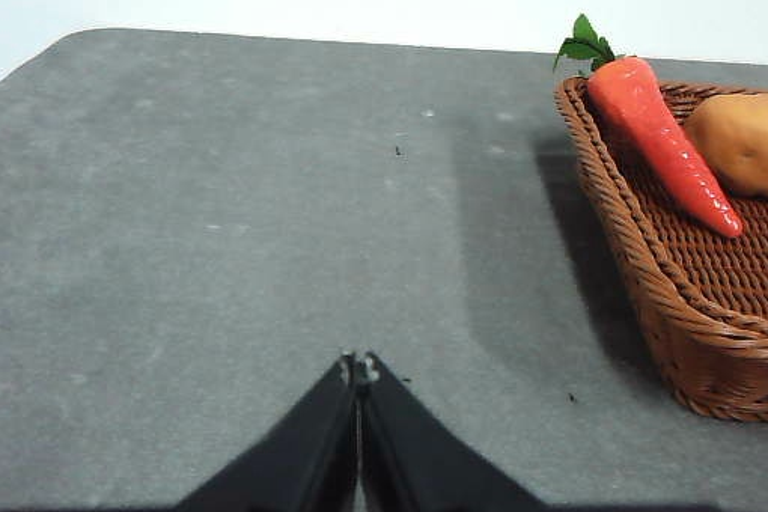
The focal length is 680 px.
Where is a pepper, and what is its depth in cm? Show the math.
Position in the image: (624, 85)
Opposite edges: (574, 30), (742, 226)
Size in pixels = √((742 − 574)² + (226 − 30)²) = 258 px
Actual size ≈ 16.9 cm
Distance = focal length × actual size ÷ size in pixels = 680 × 16.9 ÷ 258 = 44.5 cm
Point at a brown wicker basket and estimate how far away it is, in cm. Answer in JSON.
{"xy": [750, 330], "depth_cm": 24.3}
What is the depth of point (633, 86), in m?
0.43
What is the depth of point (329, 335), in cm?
32.8
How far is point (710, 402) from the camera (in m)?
0.28
